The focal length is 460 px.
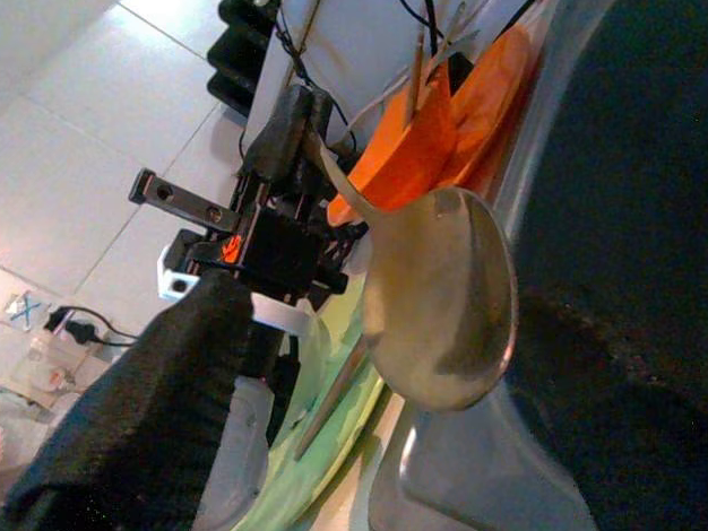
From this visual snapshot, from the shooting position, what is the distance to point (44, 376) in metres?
0.677

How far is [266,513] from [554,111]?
34.5cm

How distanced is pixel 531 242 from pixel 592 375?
0.186 m

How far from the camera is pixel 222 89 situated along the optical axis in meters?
0.762

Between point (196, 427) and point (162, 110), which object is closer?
point (196, 427)

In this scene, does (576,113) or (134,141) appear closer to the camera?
(576,113)

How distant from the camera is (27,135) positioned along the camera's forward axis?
2.349ft

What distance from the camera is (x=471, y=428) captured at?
0.183 m

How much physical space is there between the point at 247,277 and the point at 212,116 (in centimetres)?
71.6

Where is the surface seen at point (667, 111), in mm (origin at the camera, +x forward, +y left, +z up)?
(294, -205, 101)

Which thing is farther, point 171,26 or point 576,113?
point 171,26

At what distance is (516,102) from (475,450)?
0.813 feet

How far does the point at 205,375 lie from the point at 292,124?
166 millimetres

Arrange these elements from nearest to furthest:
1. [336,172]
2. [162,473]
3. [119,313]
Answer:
[162,473], [336,172], [119,313]

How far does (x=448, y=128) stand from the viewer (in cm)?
38.3

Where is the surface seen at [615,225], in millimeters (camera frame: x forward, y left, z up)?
(266, -154, 24)

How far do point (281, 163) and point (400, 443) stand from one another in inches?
5.74

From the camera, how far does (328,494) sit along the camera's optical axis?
268mm

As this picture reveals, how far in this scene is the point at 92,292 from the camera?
709 millimetres

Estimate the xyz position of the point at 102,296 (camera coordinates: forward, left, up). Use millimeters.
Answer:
(712, 395, -49)

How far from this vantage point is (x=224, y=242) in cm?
18.9

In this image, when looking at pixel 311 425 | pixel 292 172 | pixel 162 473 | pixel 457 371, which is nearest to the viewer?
pixel 162 473

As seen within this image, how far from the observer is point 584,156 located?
0.277 meters
